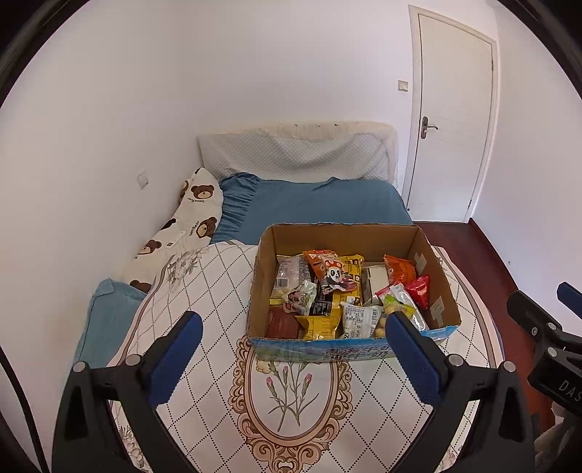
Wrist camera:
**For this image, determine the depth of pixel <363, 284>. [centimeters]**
45.7 cm

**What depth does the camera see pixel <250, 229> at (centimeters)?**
129.4 cm

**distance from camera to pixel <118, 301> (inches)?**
29.9 in

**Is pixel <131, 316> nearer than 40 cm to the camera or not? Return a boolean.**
false

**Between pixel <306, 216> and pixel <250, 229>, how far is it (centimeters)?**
34.8 cm

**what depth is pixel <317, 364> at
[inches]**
14.3 in

